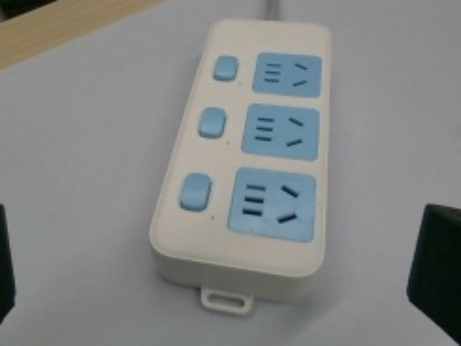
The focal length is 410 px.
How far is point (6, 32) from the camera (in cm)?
33.6
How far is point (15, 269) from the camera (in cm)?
19.5
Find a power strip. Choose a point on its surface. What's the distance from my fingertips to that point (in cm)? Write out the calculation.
Where the fingertips would meet: pixel (217, 237), depth: about 11.2 cm
Power strip: pixel (238, 228), depth: about 16.6 cm
Ahead = object depth - fingertip depth = 16.6 - 11.2 = 5.4 cm
Right of the fingertips: about 1.3 cm
Down from the fingertips: about -0.1 cm
Distance = sqrt(ahead^2 + right^2 + down^2) = sqrt(5.4^2 + 1.3^2 + (-0.1)^2) = 5.6 cm
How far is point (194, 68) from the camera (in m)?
0.269
